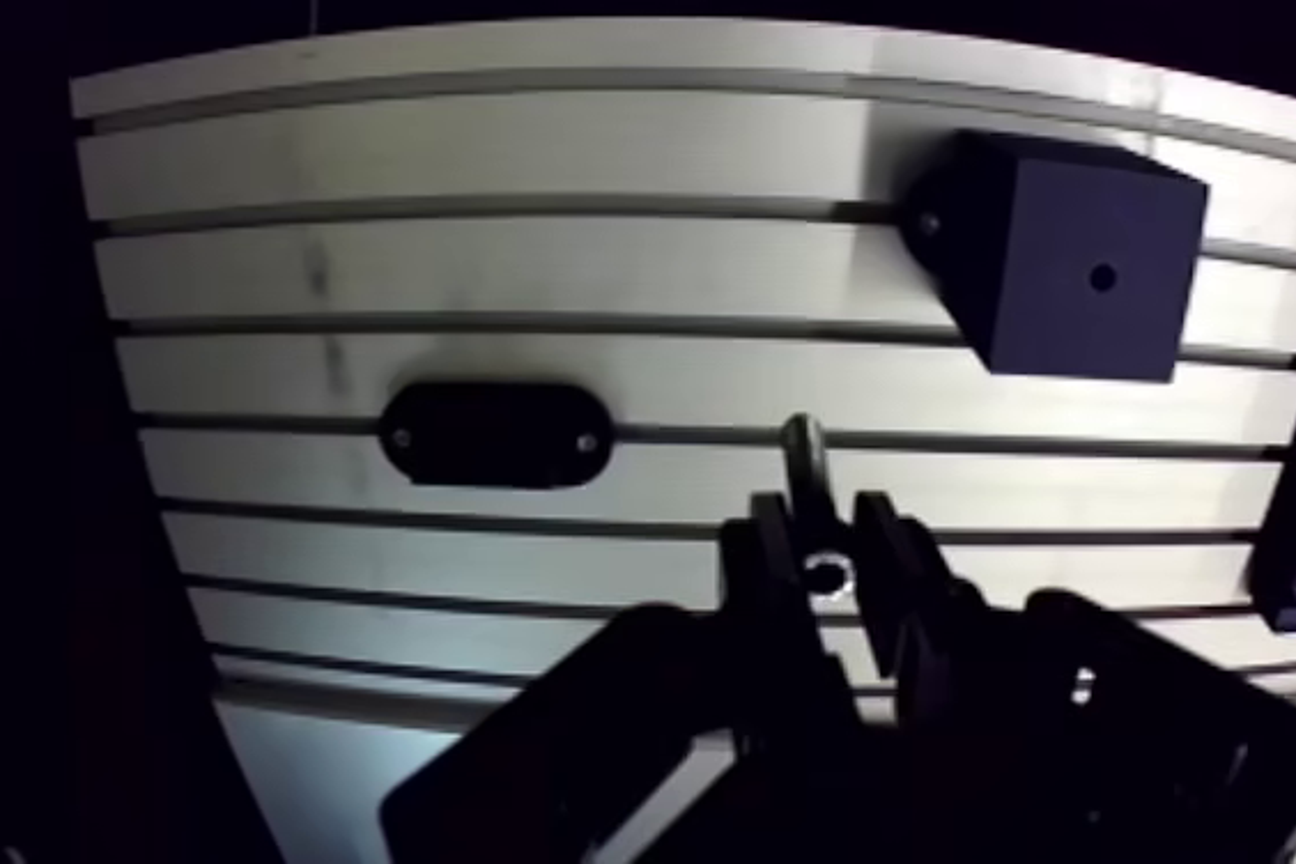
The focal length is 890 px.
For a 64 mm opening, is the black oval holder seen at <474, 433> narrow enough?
Yes.

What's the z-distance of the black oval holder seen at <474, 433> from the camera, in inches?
Depth: 14.5 in.

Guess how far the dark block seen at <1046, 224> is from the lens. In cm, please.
The depth is 25.9 cm.

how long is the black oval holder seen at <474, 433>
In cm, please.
Roughly 10.4 cm at its longest.

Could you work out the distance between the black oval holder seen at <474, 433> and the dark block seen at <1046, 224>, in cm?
It's about 24.0 cm.

